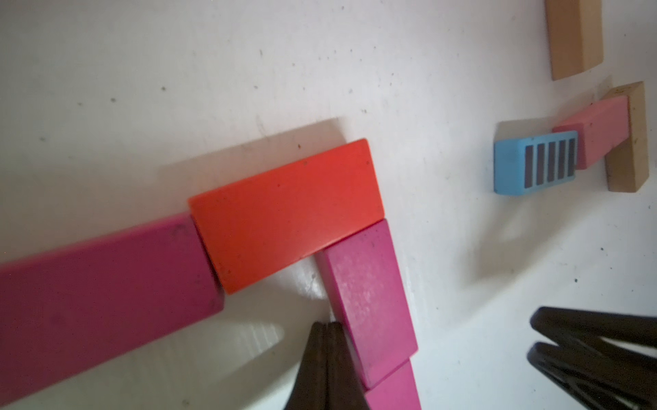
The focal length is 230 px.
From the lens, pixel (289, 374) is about 9.3 cm away.
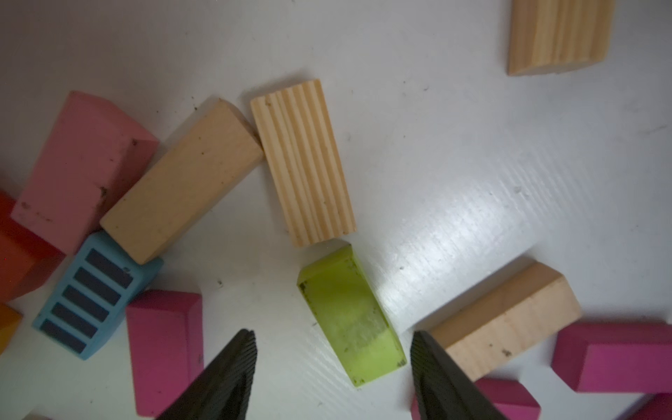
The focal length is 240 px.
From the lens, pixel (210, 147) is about 9.1 cm away.
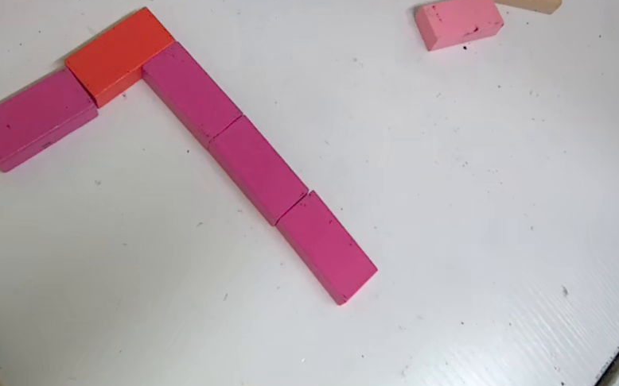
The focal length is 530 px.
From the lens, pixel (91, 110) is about 30.6 cm away.
